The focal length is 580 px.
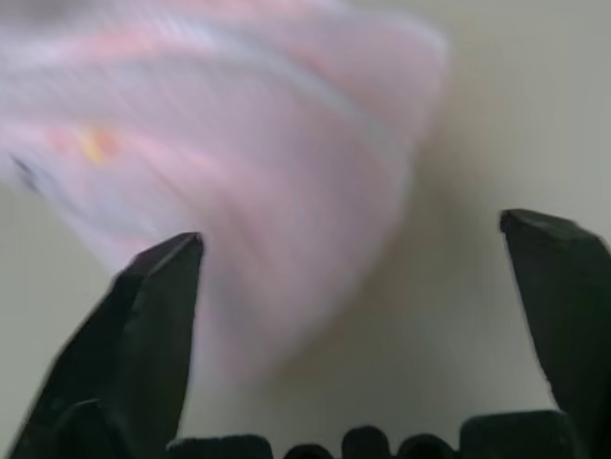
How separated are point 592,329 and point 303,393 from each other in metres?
0.115

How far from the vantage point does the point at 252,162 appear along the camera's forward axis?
22.0cm

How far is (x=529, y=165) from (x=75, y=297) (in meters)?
0.175

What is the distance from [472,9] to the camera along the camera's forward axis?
23.5cm

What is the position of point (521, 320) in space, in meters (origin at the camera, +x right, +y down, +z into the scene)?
(0.068, 0.029, 0.186)

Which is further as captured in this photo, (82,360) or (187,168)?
(187,168)

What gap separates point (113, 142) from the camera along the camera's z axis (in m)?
0.233

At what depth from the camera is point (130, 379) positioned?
0.276 ft

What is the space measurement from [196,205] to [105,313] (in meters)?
0.128

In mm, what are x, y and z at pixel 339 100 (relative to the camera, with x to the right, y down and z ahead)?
(13, -50, 222)

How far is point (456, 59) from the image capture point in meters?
0.227

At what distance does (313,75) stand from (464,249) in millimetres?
89

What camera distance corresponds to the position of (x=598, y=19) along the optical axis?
22.1 centimetres

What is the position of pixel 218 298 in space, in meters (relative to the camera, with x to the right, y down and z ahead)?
(-0.031, 0.025, 0.207)

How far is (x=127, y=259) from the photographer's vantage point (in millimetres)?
218

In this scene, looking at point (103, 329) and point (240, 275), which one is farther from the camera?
point (240, 275)

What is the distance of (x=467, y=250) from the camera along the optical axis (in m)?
0.197

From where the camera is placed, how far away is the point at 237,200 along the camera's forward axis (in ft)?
0.710

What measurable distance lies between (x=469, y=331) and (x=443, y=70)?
0.334 feet

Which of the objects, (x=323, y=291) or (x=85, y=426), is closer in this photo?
(x=85, y=426)

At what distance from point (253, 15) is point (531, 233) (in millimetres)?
174
